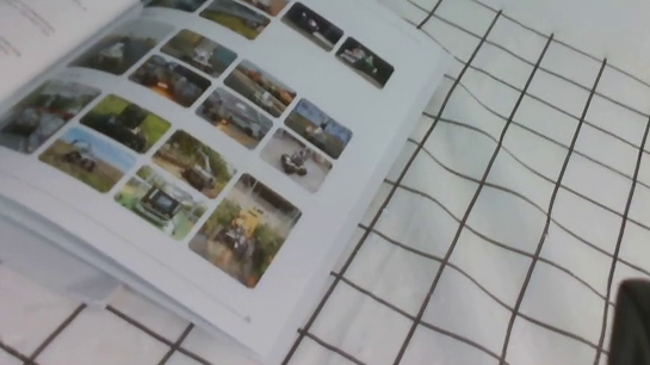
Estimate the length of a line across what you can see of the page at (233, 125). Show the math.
Real span ≈ 19.9 cm
Endpoints: (96, 40), (366, 208)
Apparent span = √((366 - 96)² + (208 - 40)²) = 318 px
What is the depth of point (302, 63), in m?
0.48
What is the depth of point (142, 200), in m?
0.37
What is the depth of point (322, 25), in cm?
51.0
